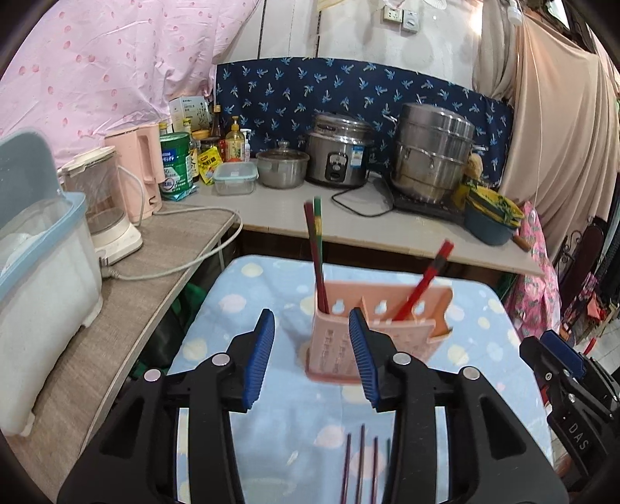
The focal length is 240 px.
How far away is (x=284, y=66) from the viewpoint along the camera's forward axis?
2.651 feet

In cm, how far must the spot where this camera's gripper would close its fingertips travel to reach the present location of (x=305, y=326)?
28.0

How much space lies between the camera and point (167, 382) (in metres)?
0.07

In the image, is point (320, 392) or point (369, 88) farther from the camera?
point (369, 88)

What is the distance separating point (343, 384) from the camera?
1.005 feet

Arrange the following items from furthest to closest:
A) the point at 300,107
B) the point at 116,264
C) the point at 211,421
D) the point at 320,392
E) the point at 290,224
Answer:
the point at 300,107 > the point at 290,224 > the point at 116,264 > the point at 320,392 > the point at 211,421

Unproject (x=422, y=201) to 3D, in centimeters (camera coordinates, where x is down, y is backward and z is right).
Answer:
(-16.6, -72.7, 37.6)

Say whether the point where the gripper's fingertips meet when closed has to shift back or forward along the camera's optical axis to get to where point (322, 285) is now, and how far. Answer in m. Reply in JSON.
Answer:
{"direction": "forward", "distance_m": 0.136}

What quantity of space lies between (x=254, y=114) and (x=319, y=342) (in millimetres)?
1080

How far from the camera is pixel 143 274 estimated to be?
359 millimetres

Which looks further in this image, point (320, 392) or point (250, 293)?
point (250, 293)

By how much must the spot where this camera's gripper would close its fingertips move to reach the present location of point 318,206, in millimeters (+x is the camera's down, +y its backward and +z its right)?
(-82, -116, 8)

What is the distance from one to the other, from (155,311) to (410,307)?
368 millimetres

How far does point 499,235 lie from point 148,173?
3.423 ft

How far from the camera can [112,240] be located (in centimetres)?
37.6

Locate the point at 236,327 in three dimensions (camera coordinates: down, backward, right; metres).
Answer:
(0.129, -0.375, -0.125)

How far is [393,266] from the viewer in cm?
64.2

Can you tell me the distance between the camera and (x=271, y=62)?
2.627ft

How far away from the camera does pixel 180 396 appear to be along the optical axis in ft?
0.20

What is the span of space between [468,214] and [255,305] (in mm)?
737

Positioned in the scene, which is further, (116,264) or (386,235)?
(386,235)

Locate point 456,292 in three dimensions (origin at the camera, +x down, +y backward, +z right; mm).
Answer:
(99, -487, 347)

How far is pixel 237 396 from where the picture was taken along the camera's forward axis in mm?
62

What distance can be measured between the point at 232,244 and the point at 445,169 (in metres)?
0.71

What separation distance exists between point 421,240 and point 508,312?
59.3 cm

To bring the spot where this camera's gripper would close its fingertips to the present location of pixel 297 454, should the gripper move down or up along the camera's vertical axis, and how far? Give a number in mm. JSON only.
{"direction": "down", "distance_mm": 218}

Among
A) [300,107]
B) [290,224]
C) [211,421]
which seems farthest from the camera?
[300,107]
